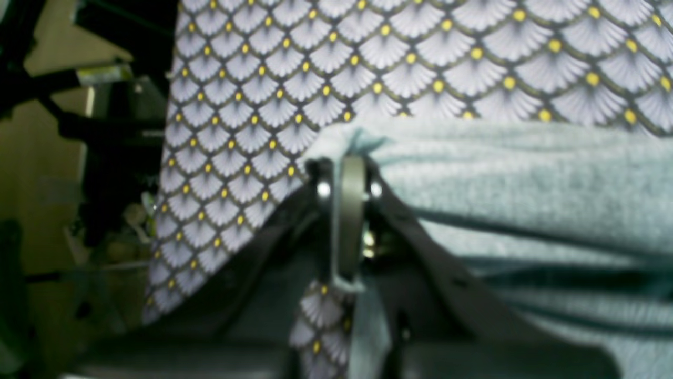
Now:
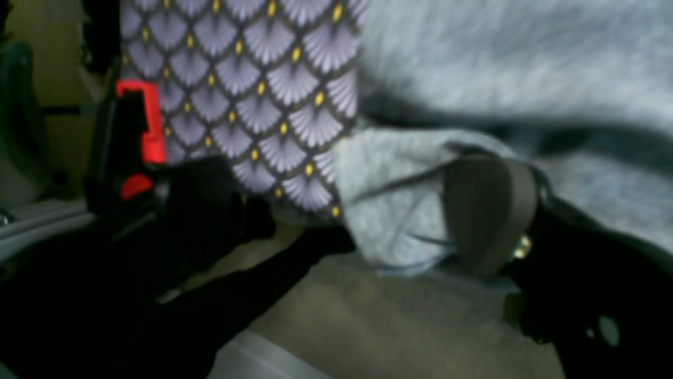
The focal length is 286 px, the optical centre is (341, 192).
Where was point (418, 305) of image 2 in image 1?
out of view
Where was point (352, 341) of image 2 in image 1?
out of view
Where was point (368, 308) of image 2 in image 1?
out of view
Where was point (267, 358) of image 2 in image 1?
out of view
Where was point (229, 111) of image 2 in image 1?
out of view
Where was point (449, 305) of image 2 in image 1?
out of view
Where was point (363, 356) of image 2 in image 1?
out of view
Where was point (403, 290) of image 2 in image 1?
out of view
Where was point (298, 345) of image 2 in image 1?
out of view
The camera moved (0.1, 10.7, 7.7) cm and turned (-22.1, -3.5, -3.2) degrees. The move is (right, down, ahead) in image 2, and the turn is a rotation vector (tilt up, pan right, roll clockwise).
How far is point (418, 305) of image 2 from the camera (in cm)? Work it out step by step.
Match in image 1: out of view, so can't triangulate
Estimated depth ≈ 96.4 cm
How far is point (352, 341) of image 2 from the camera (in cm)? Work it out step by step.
Match in image 1: out of view, so can't triangulate
Estimated depth ≈ 110.2 cm
